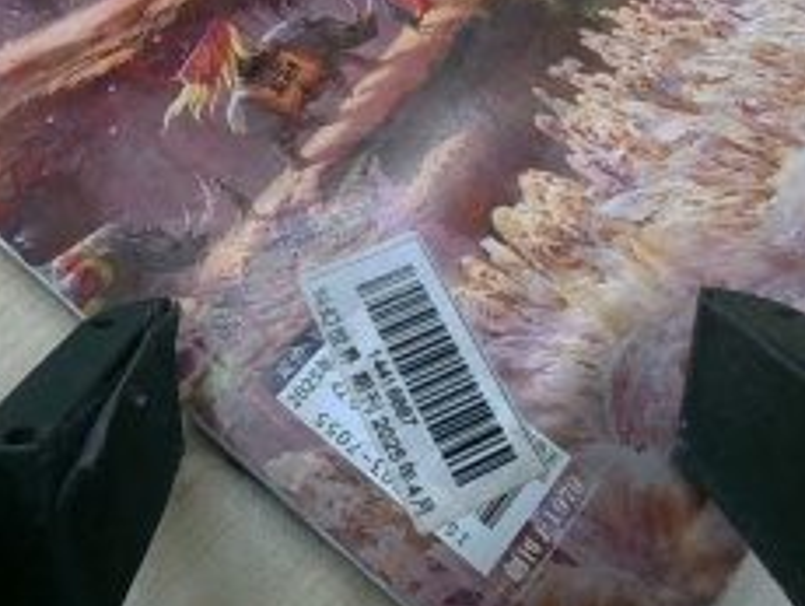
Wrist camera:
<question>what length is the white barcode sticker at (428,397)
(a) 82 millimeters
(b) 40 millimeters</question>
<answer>b</answer>
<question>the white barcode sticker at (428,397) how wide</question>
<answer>20 millimeters</answer>
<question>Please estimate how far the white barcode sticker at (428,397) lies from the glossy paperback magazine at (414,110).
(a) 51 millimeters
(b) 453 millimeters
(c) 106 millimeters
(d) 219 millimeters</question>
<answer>a</answer>
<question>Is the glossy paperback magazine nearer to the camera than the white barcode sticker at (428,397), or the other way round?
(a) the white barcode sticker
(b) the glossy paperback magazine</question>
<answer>a</answer>
